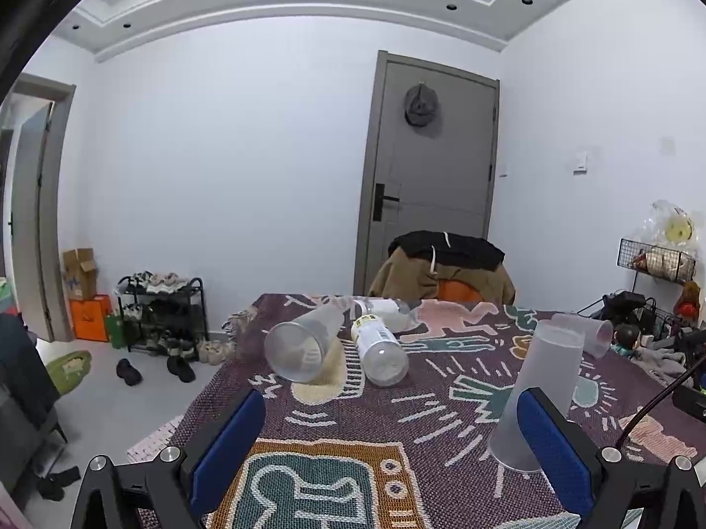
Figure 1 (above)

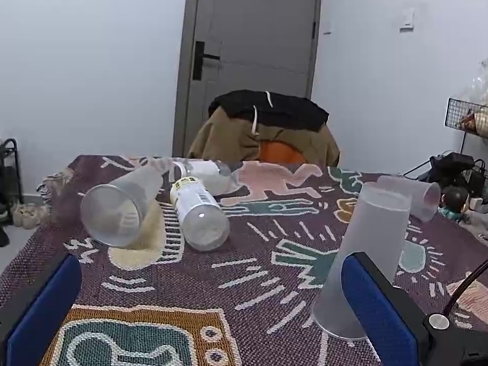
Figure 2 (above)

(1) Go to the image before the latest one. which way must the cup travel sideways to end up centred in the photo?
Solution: Left
